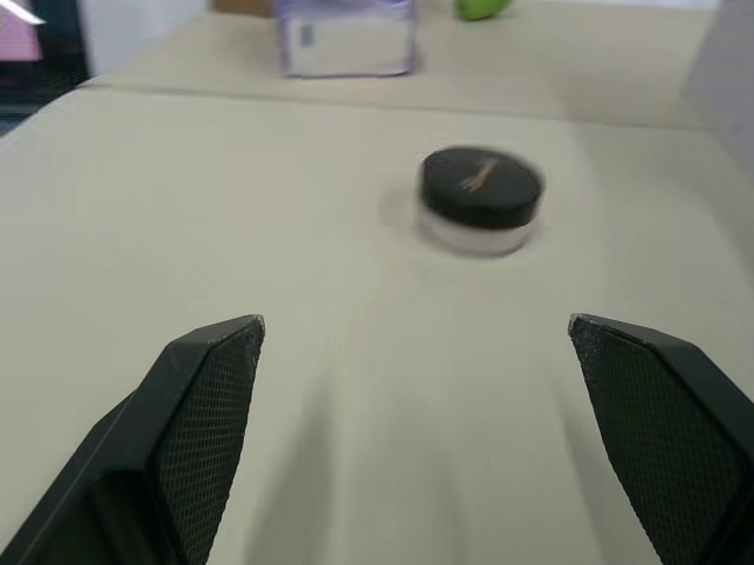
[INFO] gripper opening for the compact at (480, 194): 4.9 centimeters
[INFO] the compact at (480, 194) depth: 18.8 centimeters
